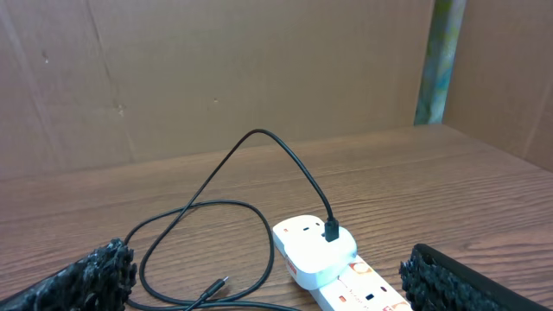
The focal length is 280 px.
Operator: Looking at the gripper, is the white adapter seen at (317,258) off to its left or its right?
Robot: right
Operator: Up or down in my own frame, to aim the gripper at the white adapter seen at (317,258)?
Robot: down
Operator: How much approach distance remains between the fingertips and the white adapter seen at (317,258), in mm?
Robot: 127
